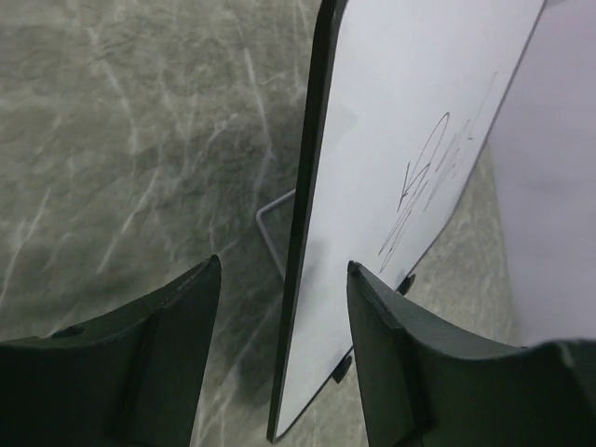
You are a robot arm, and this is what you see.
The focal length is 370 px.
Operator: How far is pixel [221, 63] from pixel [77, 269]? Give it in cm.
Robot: approx. 20 cm
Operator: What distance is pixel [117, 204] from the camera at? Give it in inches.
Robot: approx. 9 in
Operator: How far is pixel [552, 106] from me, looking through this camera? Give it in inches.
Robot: approx. 29 in
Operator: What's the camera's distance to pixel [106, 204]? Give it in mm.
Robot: approx. 233 mm
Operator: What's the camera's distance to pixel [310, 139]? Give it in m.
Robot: approx. 0.12 m
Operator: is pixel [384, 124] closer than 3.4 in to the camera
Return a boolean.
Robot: false
